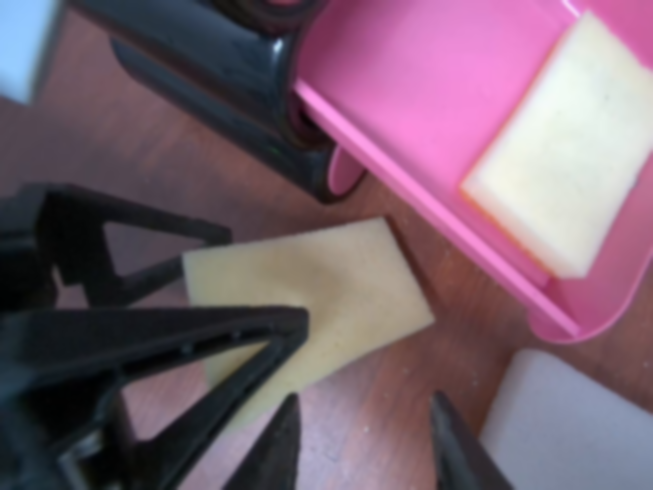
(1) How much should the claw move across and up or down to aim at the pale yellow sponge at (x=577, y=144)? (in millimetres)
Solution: right: 105 millimetres / up: 68 millimetres
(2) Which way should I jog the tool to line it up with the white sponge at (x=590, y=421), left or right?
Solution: right
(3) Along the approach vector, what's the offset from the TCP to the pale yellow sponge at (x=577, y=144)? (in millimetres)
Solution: 88 millimetres
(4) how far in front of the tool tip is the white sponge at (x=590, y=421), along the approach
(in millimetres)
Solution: 28 millimetres
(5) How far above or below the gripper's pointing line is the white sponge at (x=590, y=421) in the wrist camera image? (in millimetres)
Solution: down: 46 millimetres
